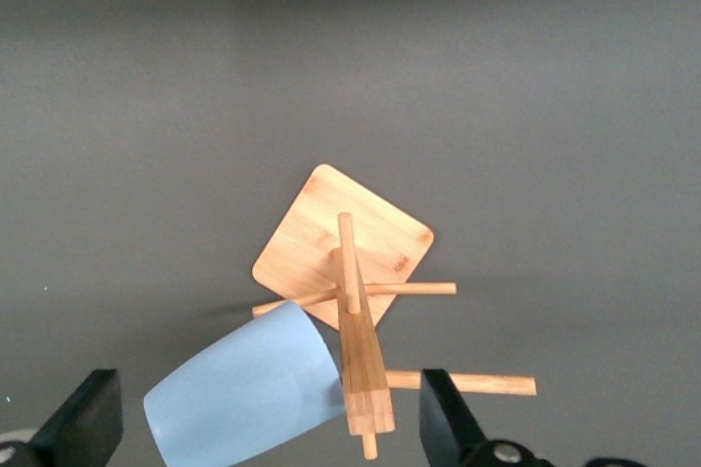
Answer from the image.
Question: Depth reading at the light-blue cup?
A: 28.6 cm
B: 3.5 cm
C: 14.2 cm
D: 7.0 cm
Answer: A

Question: Is the breadth of the light-blue cup smaller than 5 cm?
A: No
B: Yes
Answer: A

Question: Whats the length of the light-blue cup
A: 10.6 cm
B: 22.9 cm
Answer: A

